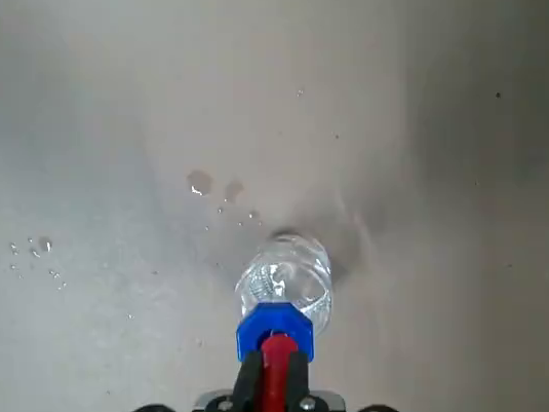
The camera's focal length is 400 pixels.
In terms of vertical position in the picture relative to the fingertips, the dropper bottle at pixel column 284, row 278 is further up.
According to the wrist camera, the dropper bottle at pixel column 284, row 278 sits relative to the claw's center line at 0.02 m up.
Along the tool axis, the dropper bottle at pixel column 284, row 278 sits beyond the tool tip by 0.06 m.
